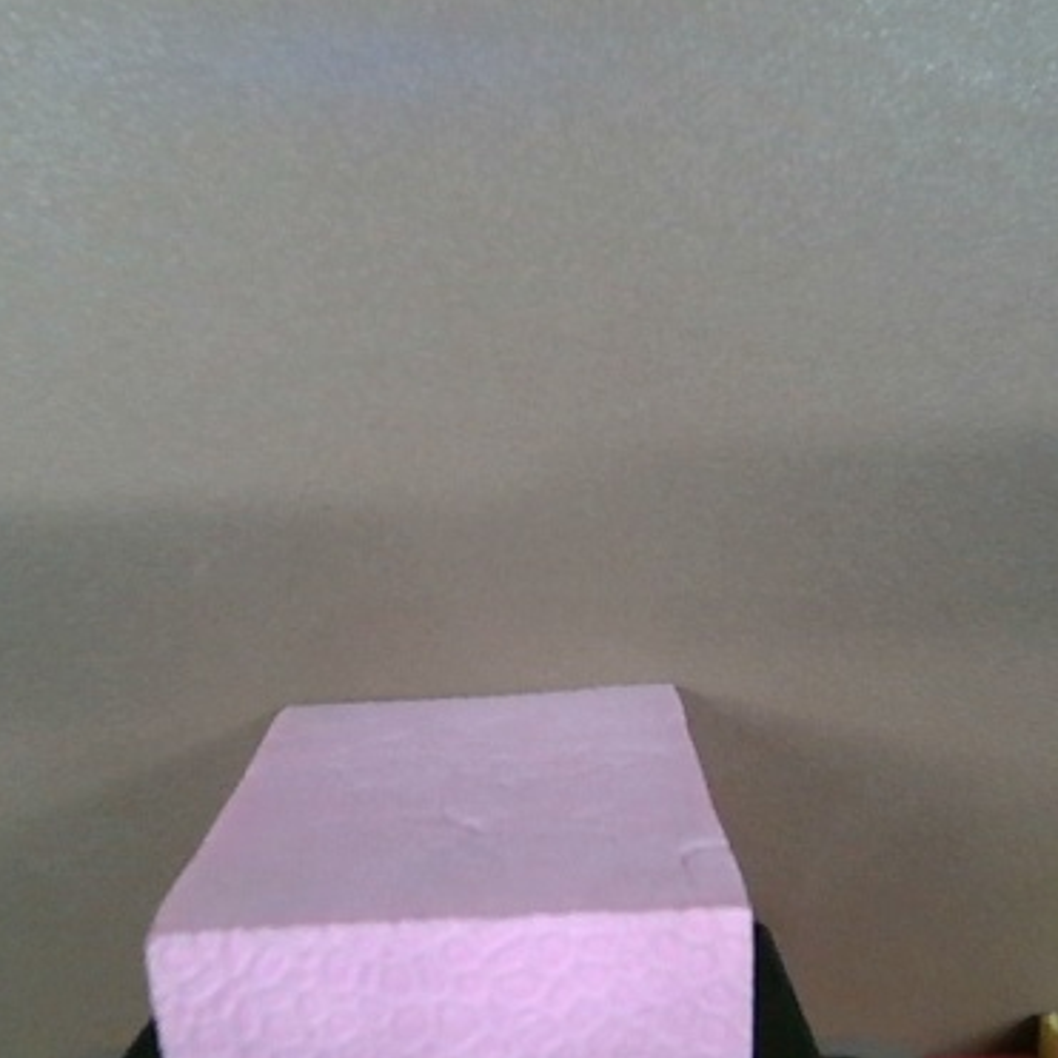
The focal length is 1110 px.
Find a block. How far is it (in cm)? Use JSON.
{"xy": [454, 965], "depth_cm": 11.1}
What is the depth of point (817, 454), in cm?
15.9
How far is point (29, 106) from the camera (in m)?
0.148
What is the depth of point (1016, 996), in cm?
17.9
